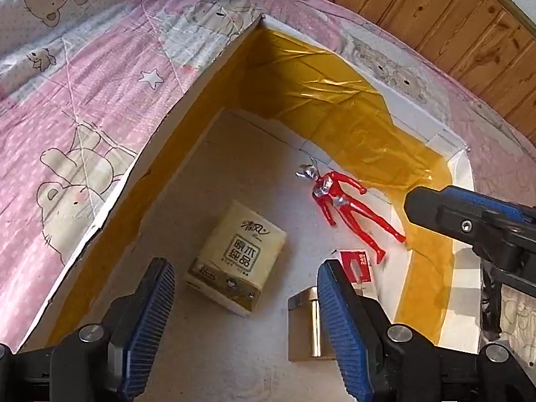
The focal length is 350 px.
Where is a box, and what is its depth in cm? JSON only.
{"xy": [233, 263], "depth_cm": 24.5}
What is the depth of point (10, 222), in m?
0.225
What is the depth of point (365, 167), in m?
0.344
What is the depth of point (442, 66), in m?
0.592
